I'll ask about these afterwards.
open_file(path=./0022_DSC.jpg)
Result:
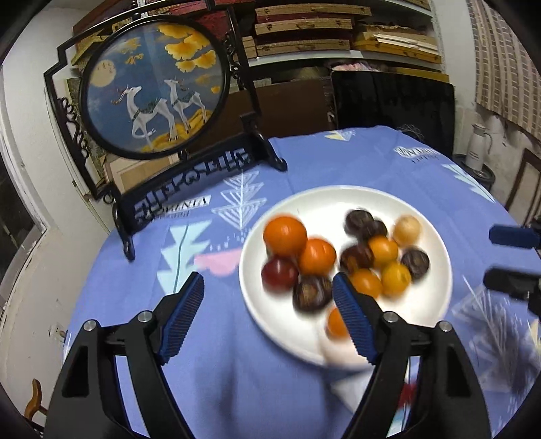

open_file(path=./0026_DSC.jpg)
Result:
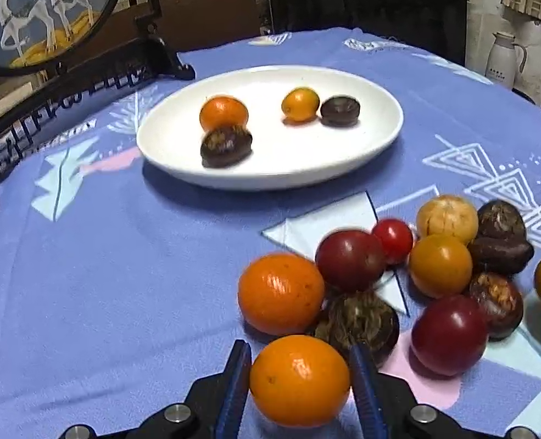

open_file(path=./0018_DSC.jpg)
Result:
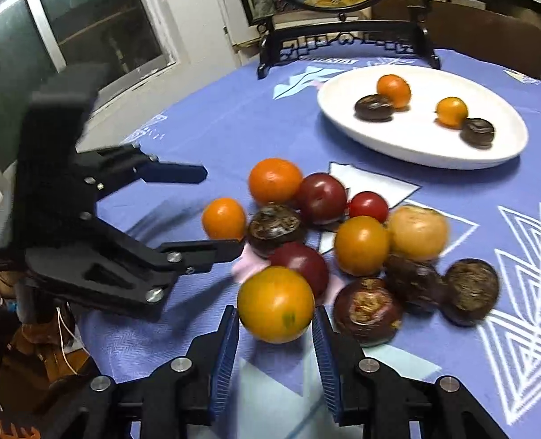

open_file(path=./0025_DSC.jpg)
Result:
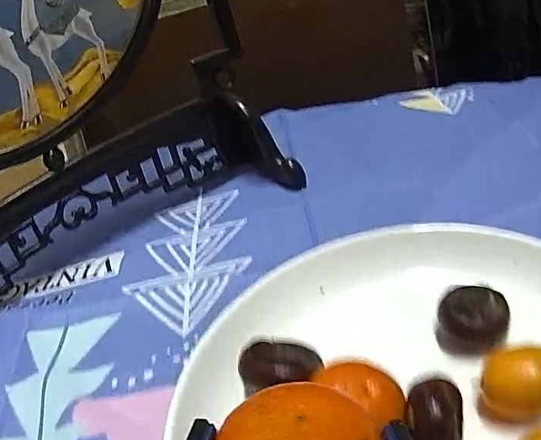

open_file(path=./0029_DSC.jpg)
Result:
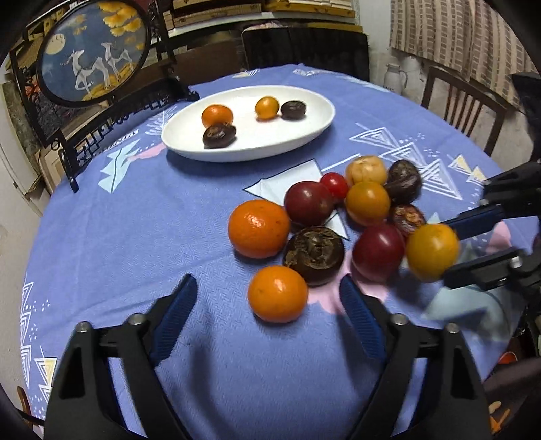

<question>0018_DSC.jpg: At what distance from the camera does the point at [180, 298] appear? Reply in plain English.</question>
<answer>Around 18.9 centimeters.</answer>
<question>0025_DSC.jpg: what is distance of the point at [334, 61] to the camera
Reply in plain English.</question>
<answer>110.5 centimeters, roughly.</answer>
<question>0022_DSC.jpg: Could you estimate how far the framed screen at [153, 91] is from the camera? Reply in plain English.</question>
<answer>Depth: 28.8 centimeters.</answer>
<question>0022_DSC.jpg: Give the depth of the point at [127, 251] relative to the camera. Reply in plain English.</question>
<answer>32.1 centimeters.</answer>
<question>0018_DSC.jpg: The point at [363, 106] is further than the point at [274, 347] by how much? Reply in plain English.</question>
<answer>My estimate is 13.1 centimeters.</answer>
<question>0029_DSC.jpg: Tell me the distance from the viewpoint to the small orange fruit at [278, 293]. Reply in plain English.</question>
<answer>10.7 centimeters from the camera.</answer>
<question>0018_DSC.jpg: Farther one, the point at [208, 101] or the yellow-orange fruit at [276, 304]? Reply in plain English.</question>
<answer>The point at [208, 101] is the farther one.</answer>
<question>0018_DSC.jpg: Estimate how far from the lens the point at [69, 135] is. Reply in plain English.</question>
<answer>The depth is 8.4 centimeters.</answer>
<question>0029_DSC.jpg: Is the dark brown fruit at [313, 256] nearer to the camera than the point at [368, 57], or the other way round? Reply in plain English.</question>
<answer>It looks like the dark brown fruit at [313, 256] is nearer.</answer>
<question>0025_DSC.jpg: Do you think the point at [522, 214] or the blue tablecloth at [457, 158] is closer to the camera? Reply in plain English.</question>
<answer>The point at [522, 214] is nearer.</answer>
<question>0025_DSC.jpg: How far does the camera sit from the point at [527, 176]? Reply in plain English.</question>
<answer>Close to 36.9 centimeters.</answer>
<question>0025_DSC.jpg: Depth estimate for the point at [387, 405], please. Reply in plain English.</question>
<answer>Roughly 17.6 centimeters.</answer>
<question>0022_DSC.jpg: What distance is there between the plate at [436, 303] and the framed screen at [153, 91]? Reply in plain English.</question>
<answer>Roughly 52.5 centimeters in a straight line.</answer>
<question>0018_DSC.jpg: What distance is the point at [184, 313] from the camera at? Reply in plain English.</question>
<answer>17.8 centimeters.</answer>
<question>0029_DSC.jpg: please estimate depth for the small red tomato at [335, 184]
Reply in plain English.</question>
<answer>Depth: 16.8 centimeters.</answer>
